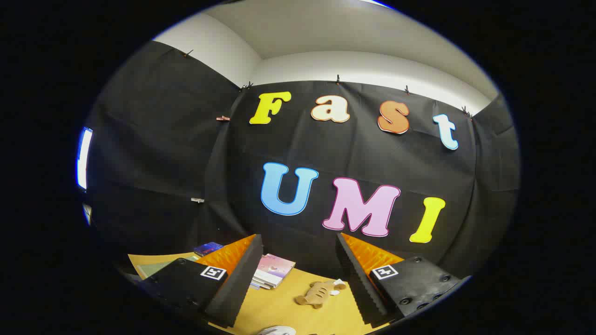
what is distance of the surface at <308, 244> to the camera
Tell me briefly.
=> The camera is separated from the surface at <308, 244> by 29.2 inches.
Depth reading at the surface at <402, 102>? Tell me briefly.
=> The surface at <402, 102> lies at roughly 27.4 inches from the camera.
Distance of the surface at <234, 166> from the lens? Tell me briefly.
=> The camera is separated from the surface at <234, 166> by 39.3 inches.
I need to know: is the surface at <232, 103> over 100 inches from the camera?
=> no
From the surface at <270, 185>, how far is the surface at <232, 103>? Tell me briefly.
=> A string stretched from the surface at <270, 185> to the surface at <232, 103> would measure 36.6 inches.
